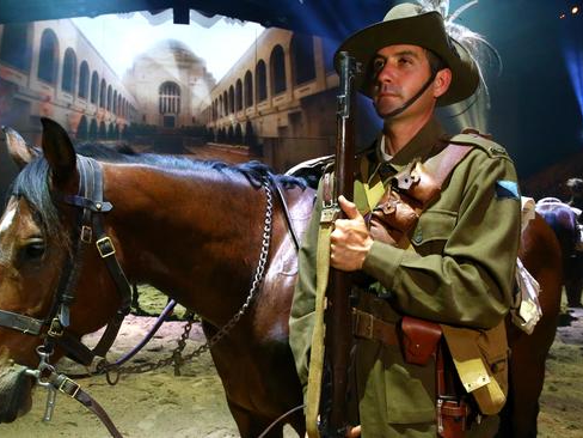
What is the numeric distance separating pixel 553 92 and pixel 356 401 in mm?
16471

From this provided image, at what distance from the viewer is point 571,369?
5409 millimetres

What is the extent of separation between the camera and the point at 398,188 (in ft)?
4.48

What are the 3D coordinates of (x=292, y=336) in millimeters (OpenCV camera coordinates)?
(-1, 453, 1581)

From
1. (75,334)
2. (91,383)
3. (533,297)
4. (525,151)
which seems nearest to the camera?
(75,334)

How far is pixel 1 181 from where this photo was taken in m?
11.3

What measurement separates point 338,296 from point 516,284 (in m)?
0.79

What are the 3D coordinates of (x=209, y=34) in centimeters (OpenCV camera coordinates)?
(-225, -504, 1100)

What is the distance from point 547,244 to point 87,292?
10.2 feet

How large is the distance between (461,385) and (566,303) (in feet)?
29.1

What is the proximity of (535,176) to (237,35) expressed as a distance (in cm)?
1047

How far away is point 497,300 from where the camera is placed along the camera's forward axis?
124cm

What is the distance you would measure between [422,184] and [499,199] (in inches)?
9.0

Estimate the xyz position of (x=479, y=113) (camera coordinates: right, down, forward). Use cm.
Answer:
(635, -360, 1456)

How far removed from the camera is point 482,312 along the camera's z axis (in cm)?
121

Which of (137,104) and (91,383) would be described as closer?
(91,383)

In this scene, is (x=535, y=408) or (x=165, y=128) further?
(x=165, y=128)

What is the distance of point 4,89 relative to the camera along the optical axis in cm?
1065

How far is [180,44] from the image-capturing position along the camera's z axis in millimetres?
10998

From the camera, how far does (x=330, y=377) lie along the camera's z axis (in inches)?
53.9

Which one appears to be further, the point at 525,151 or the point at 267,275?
the point at 525,151

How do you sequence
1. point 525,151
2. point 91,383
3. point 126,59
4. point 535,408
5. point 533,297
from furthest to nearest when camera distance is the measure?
point 525,151, point 126,59, point 91,383, point 535,408, point 533,297

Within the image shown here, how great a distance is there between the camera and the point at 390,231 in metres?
1.38
